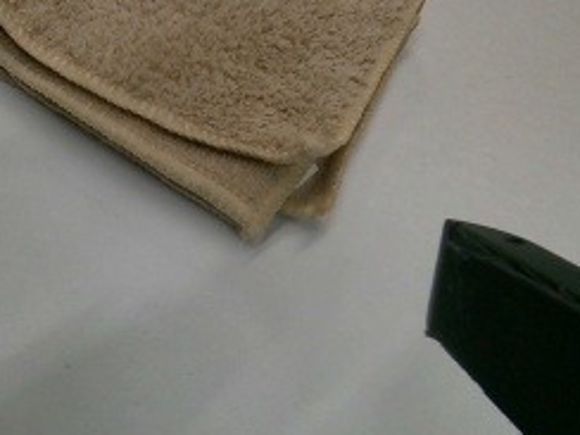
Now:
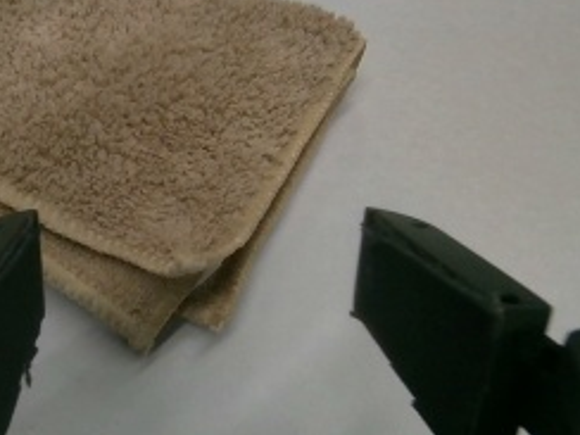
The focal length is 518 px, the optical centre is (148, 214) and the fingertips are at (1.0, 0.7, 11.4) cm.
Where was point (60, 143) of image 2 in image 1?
[168, 60]
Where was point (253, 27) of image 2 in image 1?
out of view
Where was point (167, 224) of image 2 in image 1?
[271, 128]
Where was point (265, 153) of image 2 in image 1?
[351, 75]
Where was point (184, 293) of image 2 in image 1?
[290, 188]
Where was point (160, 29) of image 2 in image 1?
out of view
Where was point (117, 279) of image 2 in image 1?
[233, 171]
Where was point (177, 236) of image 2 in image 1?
[284, 135]
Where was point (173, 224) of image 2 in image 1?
[278, 129]
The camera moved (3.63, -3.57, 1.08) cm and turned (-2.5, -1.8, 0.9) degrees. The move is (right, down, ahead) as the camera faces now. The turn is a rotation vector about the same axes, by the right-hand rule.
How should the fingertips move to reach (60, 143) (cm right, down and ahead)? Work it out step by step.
In image 1: (168, 60)
Lens distortion: small
Without the rotation = (168, 60) rotated by (2.5, 1.8, -0.9) degrees = (182, 34)
Disparity in x = 182 − 60 = 122 px
Pixels from centre = 182 − 148 = 34 px
Depth = (focal length × move right − pixels from centre × move ahead) / disparity = (518 × 3.63 − 34 × 1.08) / 122 = (1880.34 − 36.72) / 122 = 1843.62 / 122 = 15.1 cm
Right of the camera = (x − centre x) × depth / focal length = (60 − 148) × 15.1 / 518 = -2.6 cm
Down from the camera = (y − centre y) × depth / focal length = (143 − 214) × 15.1 / 518 = -2.1 cm
From the fingertips = (right, down, depth) − fingertips = (-2.6, -2.1, 15.1) − (1.0, 0.7, 11.4) = (-3.6, -2.8, 3.7) cm
Between the fingers? no
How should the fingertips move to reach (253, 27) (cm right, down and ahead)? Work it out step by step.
In image 1: out of view, so can't triangulate
Depth by eye ≈ 17.7 cm
Right of the camera = (x − centre x) × depth / focal length = (253 − 148) × 17.7 / 518 = 3.6 cm
Down from the camera = (y − centre y) × depth / focal length = (27 − 214) × 17.7 / 518 = -6.4 cm
From the fingertips = (right, down, depth) − fingertips = (3.6, -6.4, 17.7) − (1.0, 0.7, 11.4) = (2.6, -7.1, 6.3) cm
Between the fingers? no
